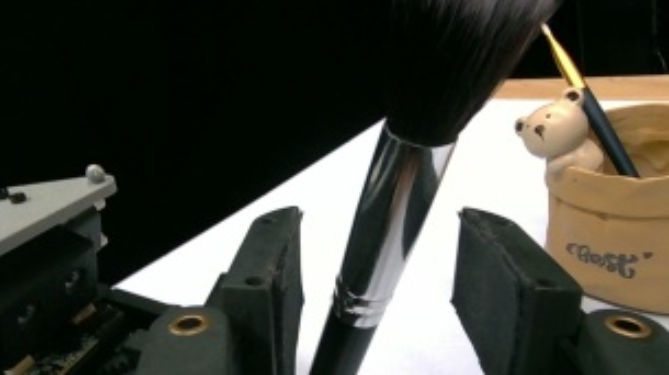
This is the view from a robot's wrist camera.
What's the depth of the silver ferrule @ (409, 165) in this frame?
Around 83 millimeters
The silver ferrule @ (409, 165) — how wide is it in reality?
Around 13 millimeters
